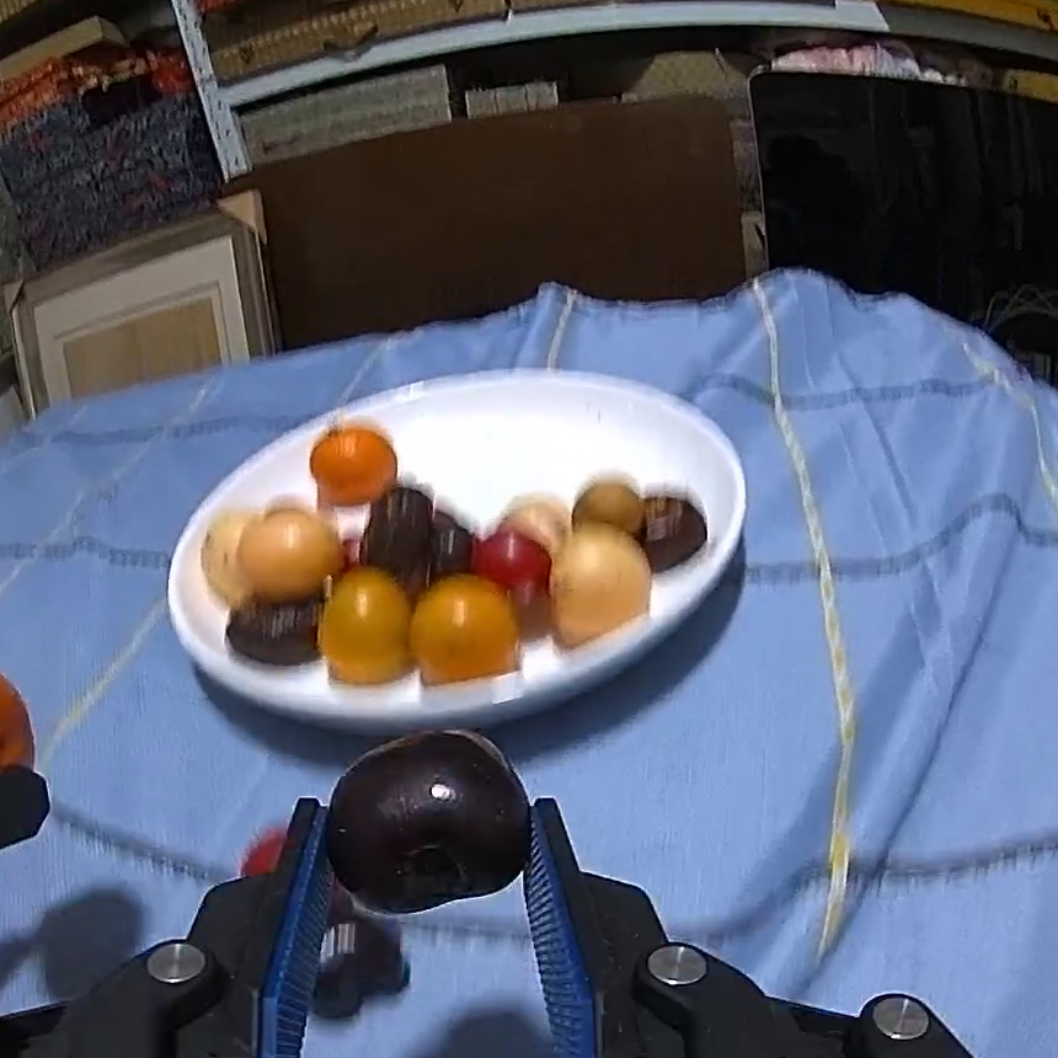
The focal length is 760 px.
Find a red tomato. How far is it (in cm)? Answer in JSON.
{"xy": [509, 561], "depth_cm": 26.6}
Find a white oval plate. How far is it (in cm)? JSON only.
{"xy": [489, 438], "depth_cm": 40.5}
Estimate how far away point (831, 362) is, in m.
0.424
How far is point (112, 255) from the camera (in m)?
1.277
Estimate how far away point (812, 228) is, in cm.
92.6
